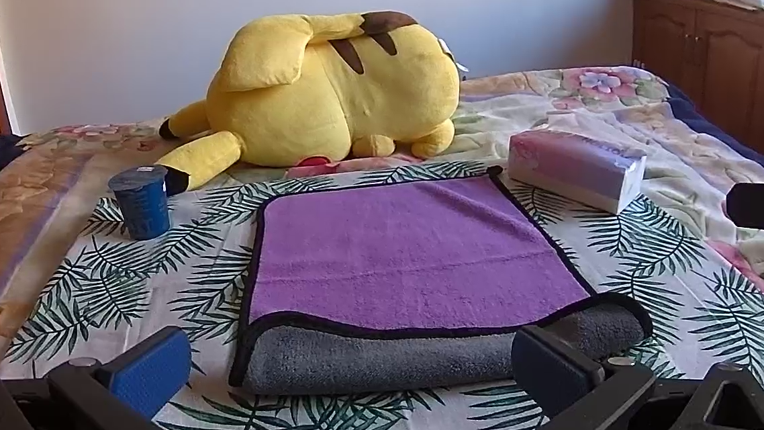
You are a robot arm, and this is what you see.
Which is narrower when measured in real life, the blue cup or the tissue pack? blue cup
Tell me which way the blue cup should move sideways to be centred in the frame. right
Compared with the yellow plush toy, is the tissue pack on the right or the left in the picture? right
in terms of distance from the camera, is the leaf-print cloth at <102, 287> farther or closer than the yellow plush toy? closer
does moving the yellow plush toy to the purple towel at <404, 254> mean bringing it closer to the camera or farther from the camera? closer
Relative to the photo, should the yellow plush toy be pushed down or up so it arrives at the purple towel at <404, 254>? down
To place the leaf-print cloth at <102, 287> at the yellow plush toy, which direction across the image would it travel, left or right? right
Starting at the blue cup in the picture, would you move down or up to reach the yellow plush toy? up
